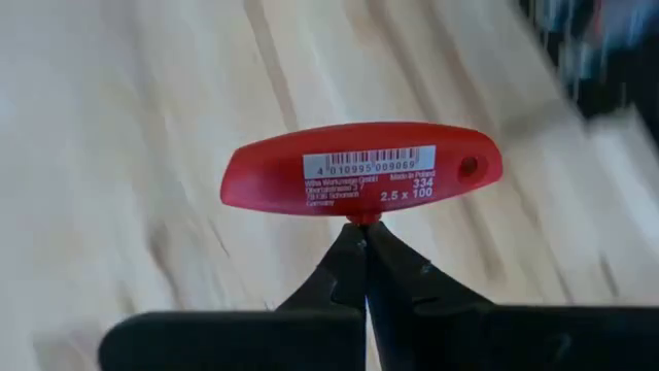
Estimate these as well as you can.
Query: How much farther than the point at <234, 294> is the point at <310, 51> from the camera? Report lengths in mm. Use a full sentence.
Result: Measured from the camera, the point at <310, 51> sits behind the point at <234, 294> by 46 mm.
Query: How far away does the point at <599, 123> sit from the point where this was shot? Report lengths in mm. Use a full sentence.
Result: The depth of the point at <599, 123> is 285 mm.
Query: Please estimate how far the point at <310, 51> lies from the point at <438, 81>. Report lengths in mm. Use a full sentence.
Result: The point at <438, 81> lies at a distance from the point at <310, 51> of about 119 mm.
